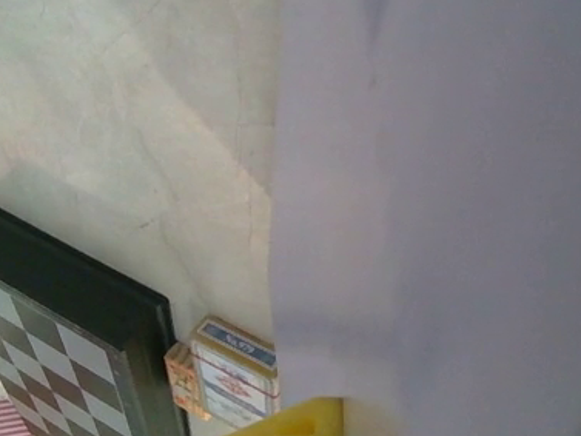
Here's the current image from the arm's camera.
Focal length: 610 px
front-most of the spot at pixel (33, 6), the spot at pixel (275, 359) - The spot at pixel (33, 6).
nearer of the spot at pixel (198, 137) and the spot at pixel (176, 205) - The spot at pixel (198, 137).
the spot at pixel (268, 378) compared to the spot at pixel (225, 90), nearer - The spot at pixel (225, 90).
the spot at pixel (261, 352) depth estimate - 346mm.
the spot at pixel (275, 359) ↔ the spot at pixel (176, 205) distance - 103mm.
